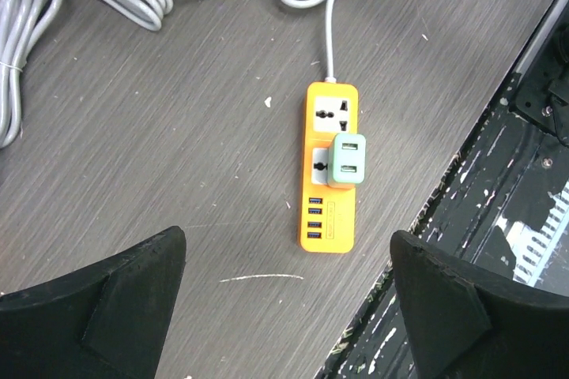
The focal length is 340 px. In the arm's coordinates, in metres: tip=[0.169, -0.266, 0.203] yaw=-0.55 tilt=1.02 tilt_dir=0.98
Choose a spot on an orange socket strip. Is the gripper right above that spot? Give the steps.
Orange socket strip: pixel (328, 203)
Spot straight below the gripper: (277, 237)
Error right in the image ≈ 0.046 m
Error up in the image ≈ 0.030 m
Image right, in the arm's axes = (cos(yaw), sin(yaw)) = (cos(-0.55), sin(-0.55)) = (0.853, -0.523)
Image up, in the arm's axes = (-sin(yaw), cos(yaw)) = (0.523, 0.853)
Move = error right × image right + error up × image up = 0.046 × (0.853, -0.523) + 0.030 × (0.523, 0.853) = (0.055, 0.002) m
Target = tip + move = (0.169, -0.266) + (0.055, 0.002) = (0.224, -0.264) m
Length of the move = √(0.055² + 0.002²) = 0.055 m
Lined up (within 0.02 m)? 0.055 ≥ 0.02, so no
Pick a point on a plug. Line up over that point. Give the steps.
Plug: pixel (349, 144)
Spot straight below the gripper: (277, 237)
Error right in the image ≈ 0.055 m
Error up in the image ≈ 0.073 m
Image right, in the arm's axes = (cos(yaw), sin(yaw)) = (cos(-0.55), sin(-0.55)) = (0.853, -0.523)
Image up, in the arm's axes = (-sin(yaw), cos(yaw)) = (0.523, 0.853)
Move = error right × image right + error up × image up = 0.055 × (0.853, -0.523) + 0.073 × (0.523, 0.853) = (0.085, 0.034) m
Target = tip + move = (0.169, -0.266) + (0.085, 0.034) = (0.254, -0.232) m
Length of the move = √(0.085² + 0.034²) = 0.092 m
Lined up before moving (within 0.02 m)? 0.092 ≥ 0.02, so no
